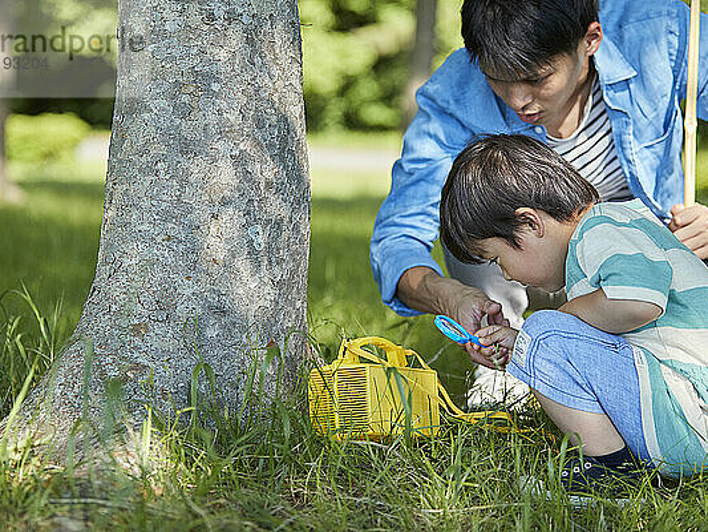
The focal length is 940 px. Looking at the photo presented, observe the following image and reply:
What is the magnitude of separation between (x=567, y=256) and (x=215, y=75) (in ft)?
2.97

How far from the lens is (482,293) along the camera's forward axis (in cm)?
254

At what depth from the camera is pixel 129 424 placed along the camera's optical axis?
79.0 inches

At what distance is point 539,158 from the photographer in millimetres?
2280

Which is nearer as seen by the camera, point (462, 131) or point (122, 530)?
point (122, 530)

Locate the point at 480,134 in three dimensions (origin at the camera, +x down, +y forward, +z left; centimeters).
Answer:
(-40, 285, -38)

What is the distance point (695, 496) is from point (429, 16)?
11.0 metres

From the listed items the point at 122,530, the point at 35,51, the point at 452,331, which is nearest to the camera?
the point at 122,530

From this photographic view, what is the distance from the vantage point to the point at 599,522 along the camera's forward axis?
71.8 inches

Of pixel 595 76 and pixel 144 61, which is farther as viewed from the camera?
pixel 595 76

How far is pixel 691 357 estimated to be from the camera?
82.1 inches

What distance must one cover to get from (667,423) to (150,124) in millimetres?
1320

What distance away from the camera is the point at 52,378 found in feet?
6.26

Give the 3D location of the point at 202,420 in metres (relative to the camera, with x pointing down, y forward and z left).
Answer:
(0.34, 2.09, 0.34)

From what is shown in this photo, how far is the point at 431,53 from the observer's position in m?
12.3

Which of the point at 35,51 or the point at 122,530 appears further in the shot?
the point at 35,51

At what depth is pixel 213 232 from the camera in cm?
213

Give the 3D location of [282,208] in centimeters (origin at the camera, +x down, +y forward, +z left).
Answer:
(-14, 223, 17)

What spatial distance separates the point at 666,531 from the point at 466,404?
94 centimetres

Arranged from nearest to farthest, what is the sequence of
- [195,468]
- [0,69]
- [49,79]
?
[195,468], [0,69], [49,79]

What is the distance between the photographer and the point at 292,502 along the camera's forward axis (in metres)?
1.90

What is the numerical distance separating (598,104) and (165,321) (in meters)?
1.59

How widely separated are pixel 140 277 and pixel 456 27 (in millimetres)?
18903
